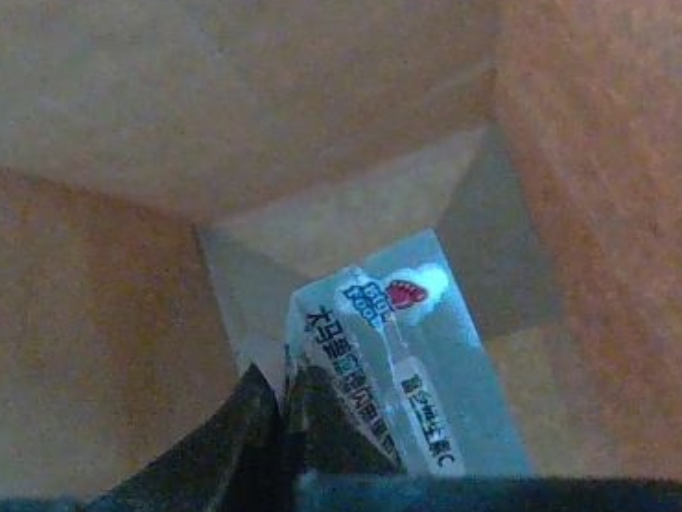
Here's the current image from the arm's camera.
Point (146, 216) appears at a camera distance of 25.2 cm.
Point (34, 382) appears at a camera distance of 20.2 cm.
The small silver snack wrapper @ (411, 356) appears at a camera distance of 16.0 cm.
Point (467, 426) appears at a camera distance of 15.8 cm.
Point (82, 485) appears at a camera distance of 20.0 cm.
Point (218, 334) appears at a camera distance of 25.4 cm.
